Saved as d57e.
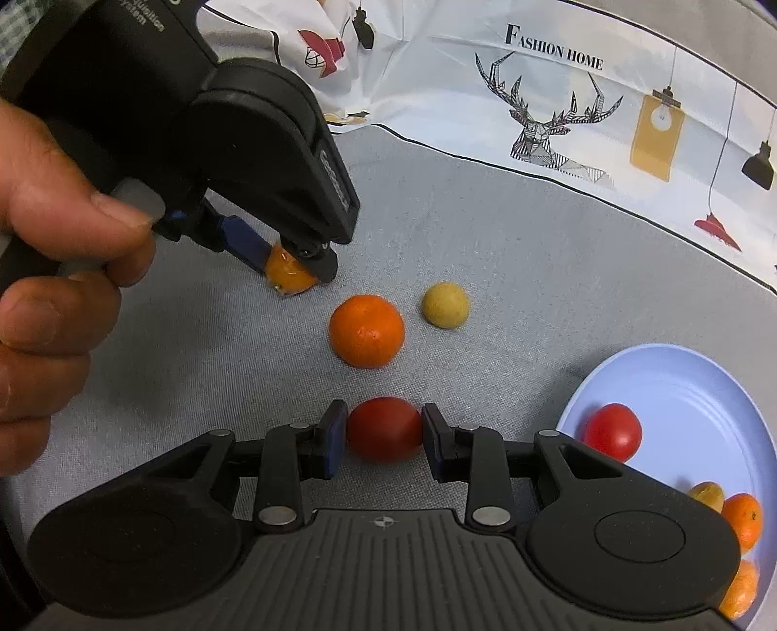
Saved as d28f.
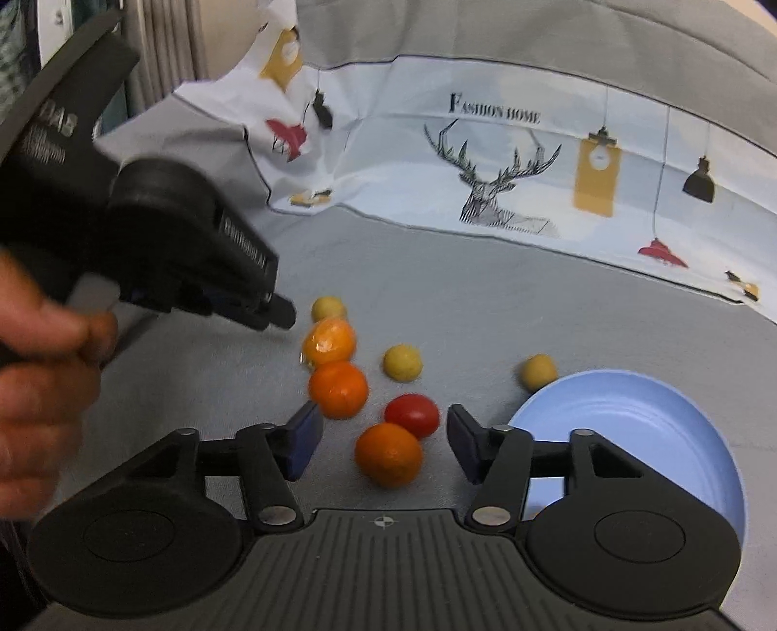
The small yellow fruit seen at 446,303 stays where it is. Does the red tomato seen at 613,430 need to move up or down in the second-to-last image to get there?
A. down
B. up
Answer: B. up
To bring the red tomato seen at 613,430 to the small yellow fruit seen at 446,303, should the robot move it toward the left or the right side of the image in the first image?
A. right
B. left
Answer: B. left
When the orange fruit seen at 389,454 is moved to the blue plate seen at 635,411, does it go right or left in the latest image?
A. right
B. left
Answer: A. right
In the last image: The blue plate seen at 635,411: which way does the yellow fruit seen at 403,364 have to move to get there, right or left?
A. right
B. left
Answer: A. right
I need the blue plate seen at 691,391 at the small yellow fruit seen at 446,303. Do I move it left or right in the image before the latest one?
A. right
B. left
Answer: B. left
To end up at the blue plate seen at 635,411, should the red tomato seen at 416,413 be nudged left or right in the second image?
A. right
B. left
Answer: A. right
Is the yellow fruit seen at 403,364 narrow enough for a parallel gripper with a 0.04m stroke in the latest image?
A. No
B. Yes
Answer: B. Yes
